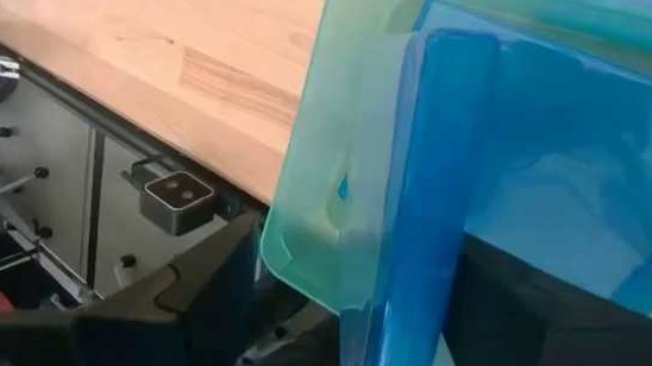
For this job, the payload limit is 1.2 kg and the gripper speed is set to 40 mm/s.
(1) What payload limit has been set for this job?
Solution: The payload limit is 1.2 kg.
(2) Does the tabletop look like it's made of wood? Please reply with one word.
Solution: Yes
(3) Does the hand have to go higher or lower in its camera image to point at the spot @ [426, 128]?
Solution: up
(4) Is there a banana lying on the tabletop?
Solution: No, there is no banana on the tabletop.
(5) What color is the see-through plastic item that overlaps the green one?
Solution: It is blue.
